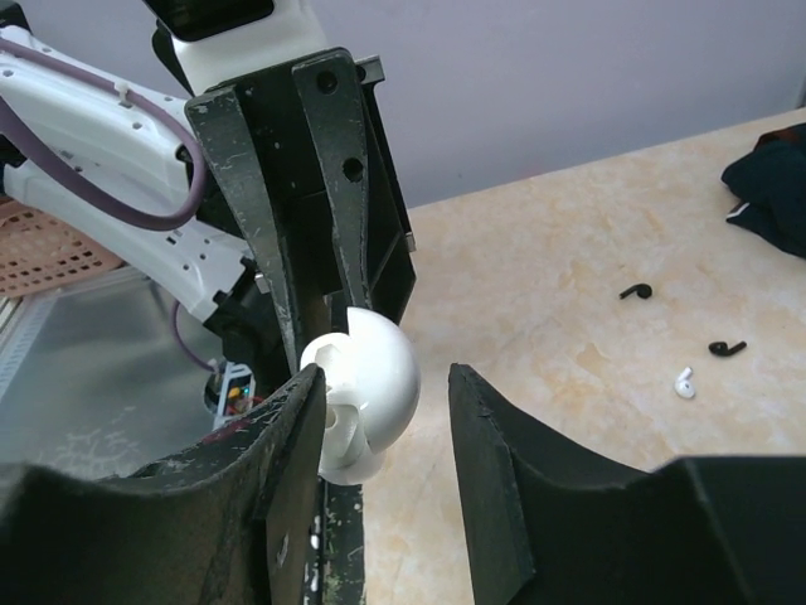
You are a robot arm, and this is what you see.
[request] In the direction the fingers point, how far is the white earbud at (684, 382) ahead of the jaws?
[reply] 0.150 m
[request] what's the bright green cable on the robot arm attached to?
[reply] the cable is purple, not green; it's attached to the white arm
[request] Where does the white earbud at (684, 382) sit laterally compared with the fingertips?
[reply] Right: 0.258 m
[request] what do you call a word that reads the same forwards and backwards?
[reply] A word that reads the same both ways is called a palindrome.
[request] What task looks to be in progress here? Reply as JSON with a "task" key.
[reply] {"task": "handling a glossy white rounded object with two robot grippers"}
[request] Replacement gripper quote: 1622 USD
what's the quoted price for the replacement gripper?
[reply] The replacement gripper is quoted at 1622 USD.
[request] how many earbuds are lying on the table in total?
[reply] three earbuds
